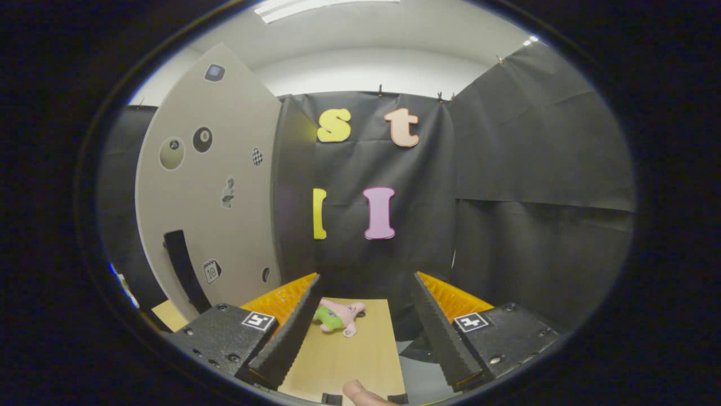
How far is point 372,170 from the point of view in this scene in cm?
79.8

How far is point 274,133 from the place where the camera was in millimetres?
363

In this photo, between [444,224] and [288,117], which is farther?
[444,224]

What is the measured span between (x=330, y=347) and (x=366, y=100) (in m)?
1.240

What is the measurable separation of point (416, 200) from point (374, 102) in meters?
0.598

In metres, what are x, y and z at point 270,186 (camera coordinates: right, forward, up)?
(-0.221, 0.387, 0.064)

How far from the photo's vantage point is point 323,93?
78.6cm

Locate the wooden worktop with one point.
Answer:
[343, 361]

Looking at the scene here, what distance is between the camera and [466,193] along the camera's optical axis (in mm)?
721

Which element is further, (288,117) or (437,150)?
(437,150)

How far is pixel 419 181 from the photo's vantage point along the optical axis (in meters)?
0.790

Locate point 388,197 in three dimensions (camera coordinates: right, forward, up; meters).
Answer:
(0.100, 0.793, 0.064)

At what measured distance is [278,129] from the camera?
0.369 m

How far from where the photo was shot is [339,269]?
835mm

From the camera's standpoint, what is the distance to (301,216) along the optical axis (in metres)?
0.565

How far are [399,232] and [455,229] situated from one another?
10.44 inches

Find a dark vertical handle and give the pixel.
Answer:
(183,268)

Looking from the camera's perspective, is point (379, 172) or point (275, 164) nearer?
point (275, 164)

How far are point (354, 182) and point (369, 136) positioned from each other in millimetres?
258

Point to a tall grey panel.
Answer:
(208, 186)
